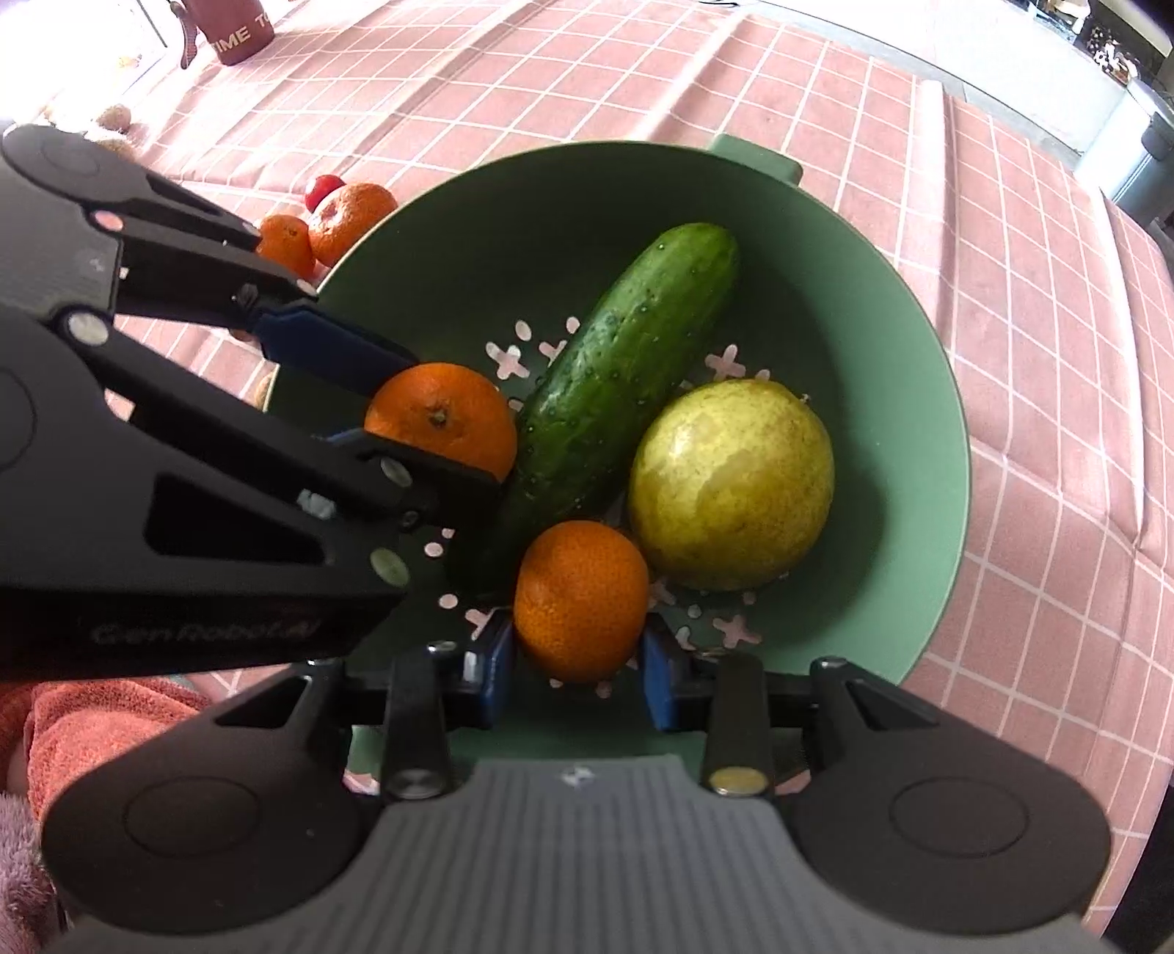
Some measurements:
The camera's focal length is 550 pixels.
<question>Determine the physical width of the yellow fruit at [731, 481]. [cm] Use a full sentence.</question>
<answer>A grasp on the yellow fruit at [731, 481] requires a jaw opening of about 6.0 centimetres.</answer>
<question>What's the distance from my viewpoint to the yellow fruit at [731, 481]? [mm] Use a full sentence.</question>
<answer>The yellow fruit at [731, 481] appears at a camera distance of 142 millimetres.</answer>
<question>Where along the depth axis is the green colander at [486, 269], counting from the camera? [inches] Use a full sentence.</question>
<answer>The green colander at [486, 269] lies at roughly 7.2 inches from the camera.</answer>
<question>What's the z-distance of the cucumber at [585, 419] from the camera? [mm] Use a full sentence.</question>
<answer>The camera sees the cucumber at [585, 419] at a depth of 160 millimetres.</answer>
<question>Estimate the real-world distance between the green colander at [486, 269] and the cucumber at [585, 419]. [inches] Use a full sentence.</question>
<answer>The direct distance between the green colander at [486, 269] and the cucumber at [585, 419] works out to 2.8 inches.</answer>
